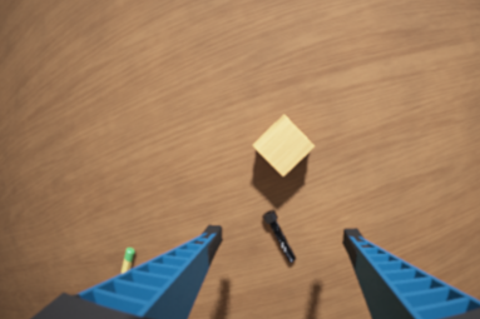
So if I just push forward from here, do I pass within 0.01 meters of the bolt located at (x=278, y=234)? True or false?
false
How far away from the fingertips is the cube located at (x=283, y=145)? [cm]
6.5 centimeters in a straight line.
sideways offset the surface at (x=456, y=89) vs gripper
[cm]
For the surface at (x=456, y=89): 16.8 centimeters right.
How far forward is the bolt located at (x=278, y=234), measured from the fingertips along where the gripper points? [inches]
2.4 inches.
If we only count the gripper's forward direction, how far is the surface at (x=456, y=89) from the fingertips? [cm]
Looks like 6.9 centimeters.
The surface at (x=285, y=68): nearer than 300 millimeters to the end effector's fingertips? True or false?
true
